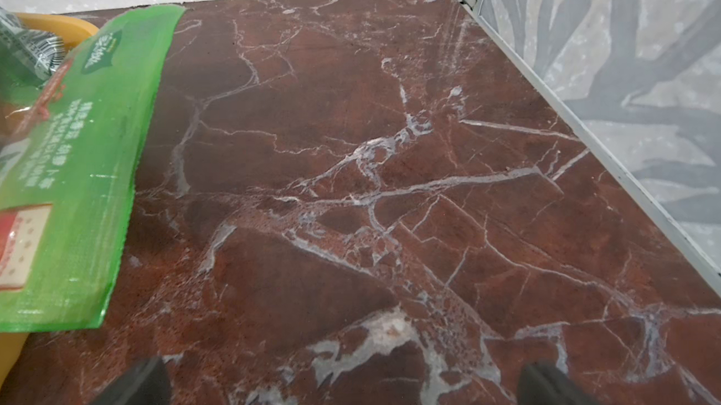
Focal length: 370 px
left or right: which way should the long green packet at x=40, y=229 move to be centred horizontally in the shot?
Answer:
Right
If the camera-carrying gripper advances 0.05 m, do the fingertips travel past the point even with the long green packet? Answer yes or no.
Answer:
Yes
